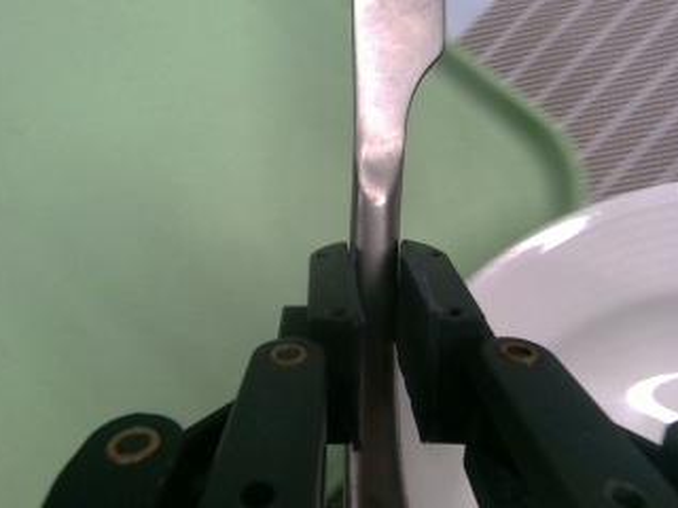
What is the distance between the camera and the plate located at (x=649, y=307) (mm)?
134
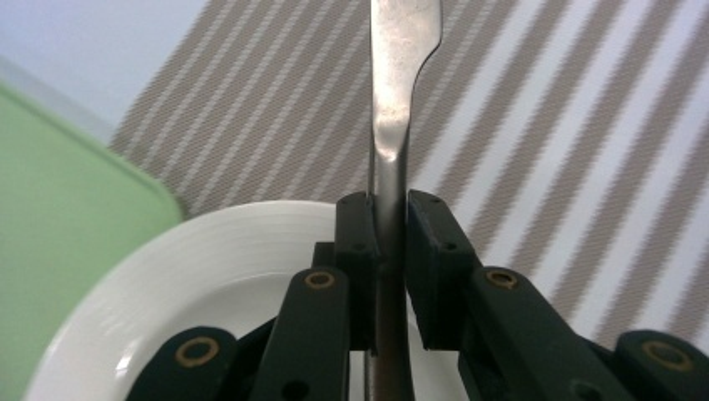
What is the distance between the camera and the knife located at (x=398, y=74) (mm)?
95
